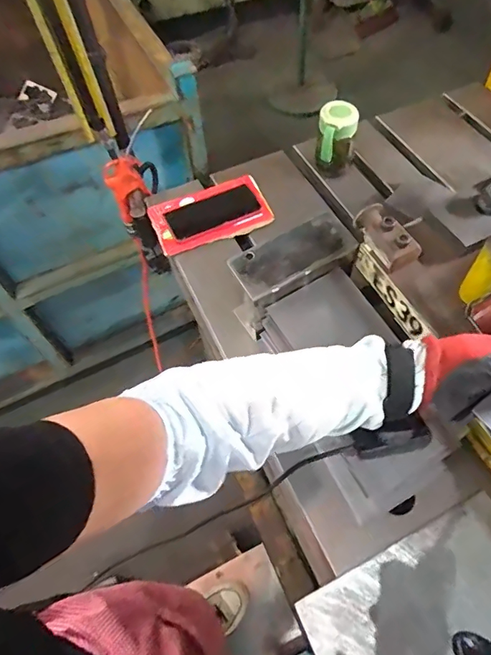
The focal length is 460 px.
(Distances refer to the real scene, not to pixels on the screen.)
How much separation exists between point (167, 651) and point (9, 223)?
970mm

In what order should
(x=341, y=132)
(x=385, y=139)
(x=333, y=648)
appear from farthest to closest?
(x=385, y=139), (x=341, y=132), (x=333, y=648)

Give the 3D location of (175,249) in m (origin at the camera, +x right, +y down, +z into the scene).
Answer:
(-0.113, -0.135, 0.776)

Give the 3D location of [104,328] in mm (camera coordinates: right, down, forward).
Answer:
(-461, -7, 1594)

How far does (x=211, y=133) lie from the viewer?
1773mm

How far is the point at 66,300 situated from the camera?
4.496ft

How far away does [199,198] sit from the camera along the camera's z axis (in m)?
0.818

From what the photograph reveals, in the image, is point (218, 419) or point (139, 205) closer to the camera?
point (218, 419)

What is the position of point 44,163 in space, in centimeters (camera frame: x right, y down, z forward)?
(-42.1, -35.4, 98.7)

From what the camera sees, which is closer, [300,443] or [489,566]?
[300,443]

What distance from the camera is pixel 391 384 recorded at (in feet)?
1.333

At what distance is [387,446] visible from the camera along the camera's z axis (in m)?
0.417

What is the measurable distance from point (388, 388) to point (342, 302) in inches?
8.24

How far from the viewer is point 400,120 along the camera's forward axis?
3.089 feet

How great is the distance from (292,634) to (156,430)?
1135mm

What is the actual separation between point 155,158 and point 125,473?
38.33 inches

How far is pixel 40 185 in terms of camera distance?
1044 millimetres

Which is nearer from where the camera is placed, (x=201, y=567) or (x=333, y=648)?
(x=333, y=648)

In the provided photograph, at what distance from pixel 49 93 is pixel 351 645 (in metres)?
1.966

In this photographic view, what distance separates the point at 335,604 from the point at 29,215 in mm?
1012

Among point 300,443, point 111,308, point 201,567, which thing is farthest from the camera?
point 111,308

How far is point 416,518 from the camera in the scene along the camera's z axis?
1.853 feet

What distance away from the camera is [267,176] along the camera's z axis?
0.874 meters
